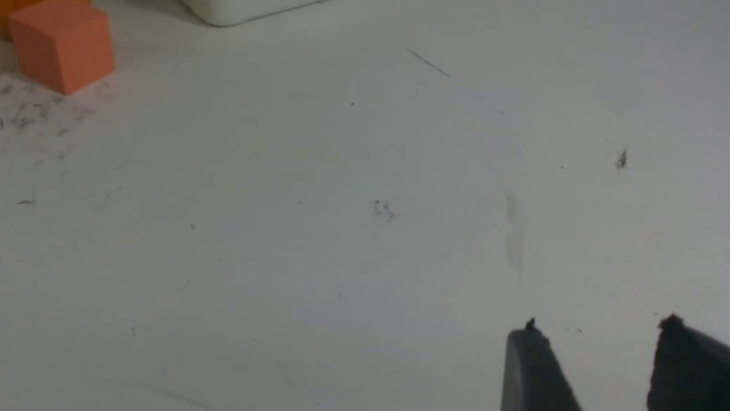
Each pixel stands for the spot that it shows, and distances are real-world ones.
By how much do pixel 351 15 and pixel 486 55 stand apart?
0.322 feet

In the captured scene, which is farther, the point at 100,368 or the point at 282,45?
the point at 282,45

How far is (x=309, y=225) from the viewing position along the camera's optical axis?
0.959 feet

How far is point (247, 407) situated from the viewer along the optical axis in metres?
0.222

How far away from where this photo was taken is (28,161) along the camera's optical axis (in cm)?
30.3

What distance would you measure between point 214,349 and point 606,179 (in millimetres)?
216

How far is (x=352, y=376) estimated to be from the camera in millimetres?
235

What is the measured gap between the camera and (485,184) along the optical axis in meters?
0.327

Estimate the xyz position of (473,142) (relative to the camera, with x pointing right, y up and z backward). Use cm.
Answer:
(5.9, 3.4, -35.3)

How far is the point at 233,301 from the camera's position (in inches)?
10.07

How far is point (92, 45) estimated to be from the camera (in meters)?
0.339

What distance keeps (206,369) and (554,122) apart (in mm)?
243

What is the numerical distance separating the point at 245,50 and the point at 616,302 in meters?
0.260

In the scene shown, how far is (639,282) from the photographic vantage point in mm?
284

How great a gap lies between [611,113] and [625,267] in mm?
130

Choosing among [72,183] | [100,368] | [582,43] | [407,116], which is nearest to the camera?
[100,368]

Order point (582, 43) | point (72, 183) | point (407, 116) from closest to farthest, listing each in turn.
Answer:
point (72, 183)
point (407, 116)
point (582, 43)

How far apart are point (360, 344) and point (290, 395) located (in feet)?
0.113

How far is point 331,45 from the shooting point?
0.417 meters

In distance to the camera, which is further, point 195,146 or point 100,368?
point 195,146

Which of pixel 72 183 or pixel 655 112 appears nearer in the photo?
pixel 72 183

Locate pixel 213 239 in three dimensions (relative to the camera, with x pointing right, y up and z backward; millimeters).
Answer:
(-66, -15, -279)

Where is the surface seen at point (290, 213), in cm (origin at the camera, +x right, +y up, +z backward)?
(-3.4, -0.4, -29.7)
